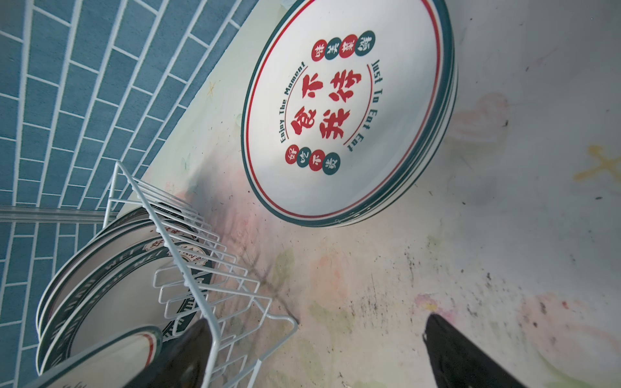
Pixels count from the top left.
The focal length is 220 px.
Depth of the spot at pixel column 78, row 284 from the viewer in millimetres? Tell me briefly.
Around 216mm.
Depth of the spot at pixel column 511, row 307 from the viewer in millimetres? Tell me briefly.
Around 135mm.
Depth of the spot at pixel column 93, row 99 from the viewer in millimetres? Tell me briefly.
Around 431mm.
